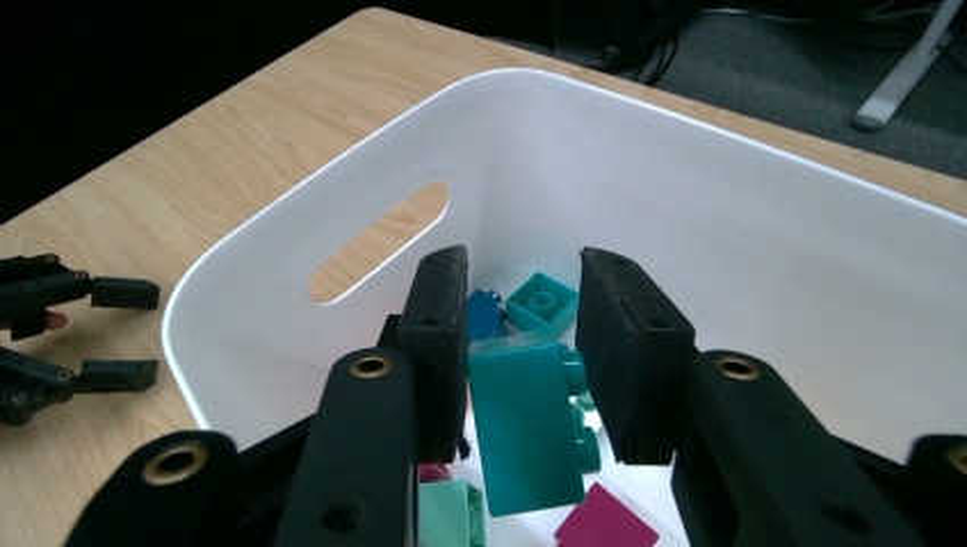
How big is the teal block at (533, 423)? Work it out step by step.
Physical size ~ 2.8 cm
Edges: (523, 348), (546, 506)
Size in the image = sqrt((546 - 523)**2 + (506 - 348)**2) = 160 px
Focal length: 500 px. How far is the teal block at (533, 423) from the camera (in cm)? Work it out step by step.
Distance = focal length * physical size / size in the image = 500 * 2.8 / 160 = 8.8 cm
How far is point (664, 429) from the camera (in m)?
0.077
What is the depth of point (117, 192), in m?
0.473
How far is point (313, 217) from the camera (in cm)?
19.9
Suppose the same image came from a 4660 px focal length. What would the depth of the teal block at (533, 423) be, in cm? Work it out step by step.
Distance = focal length * physical size / size in the image = 4660 * 2.8 / 160 = 81.5 cm
